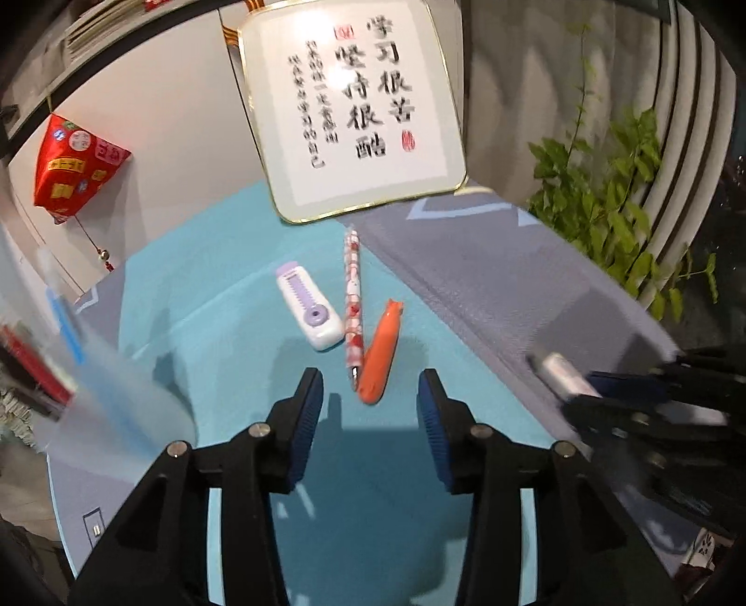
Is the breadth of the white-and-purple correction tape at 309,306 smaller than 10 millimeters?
No.
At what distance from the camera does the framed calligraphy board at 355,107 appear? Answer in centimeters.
21.6 centimeters.
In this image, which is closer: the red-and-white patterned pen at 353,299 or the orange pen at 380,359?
The orange pen.
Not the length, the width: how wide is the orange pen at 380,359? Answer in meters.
0.016 meters.
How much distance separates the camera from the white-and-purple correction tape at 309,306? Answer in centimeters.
17.7 centimeters.
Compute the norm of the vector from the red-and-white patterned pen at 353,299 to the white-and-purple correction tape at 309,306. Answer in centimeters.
2.9 centimeters.
